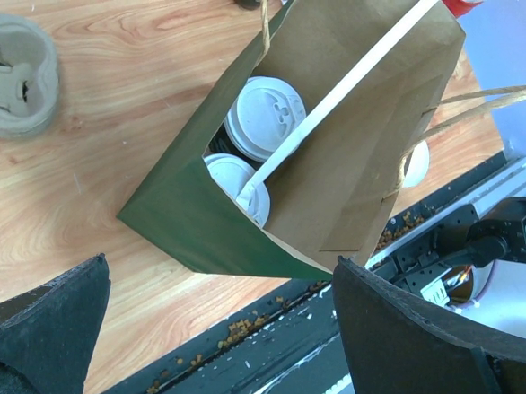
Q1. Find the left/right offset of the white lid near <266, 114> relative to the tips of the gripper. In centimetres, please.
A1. right by 4 centimetres

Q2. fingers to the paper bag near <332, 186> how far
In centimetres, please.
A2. ~18 centimetres

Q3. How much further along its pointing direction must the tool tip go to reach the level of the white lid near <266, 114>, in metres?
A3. ~0.25 metres

